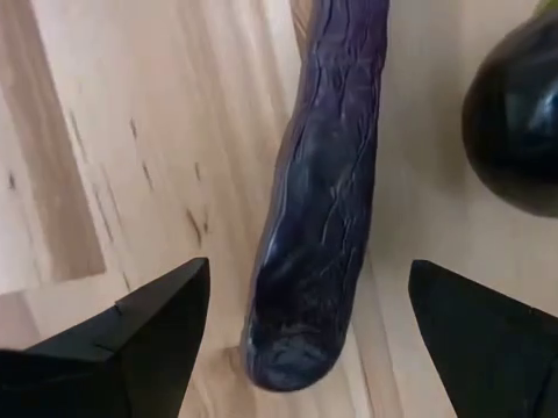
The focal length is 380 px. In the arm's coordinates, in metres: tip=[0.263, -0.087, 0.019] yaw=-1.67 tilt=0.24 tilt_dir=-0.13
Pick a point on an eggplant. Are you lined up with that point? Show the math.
Eggplant: pixel (322, 197)
Spot straight below the gripper: (318, 277)
Offset right in the picture: about 0.000 m
Offset up in the picture: about 0.024 m
Picture right, in the arm's axes = (cos(yaw), sin(yaw)) = (cos(-1.67), sin(-1.67)) = (-0.099, -0.995)
Picture up, in the arm's axes = (-sin(yaw), cos(yaw)) = (0.995, -0.099)
Move = offset right * picture right + offset up * picture up = 0.000 * (-0.099, -0.995) + 0.024 * (0.995, -0.099) = (0.024, -0.002) m
Goal = tip + move = (0.263, -0.087) + (0.024, -0.002) = (0.287, -0.089) m
Distance to move = sqrt(0.024^2 + (-0.002)^2) = 0.024 m
Lined up (within 0.02 m)? 0.024 >= 0.02, so no
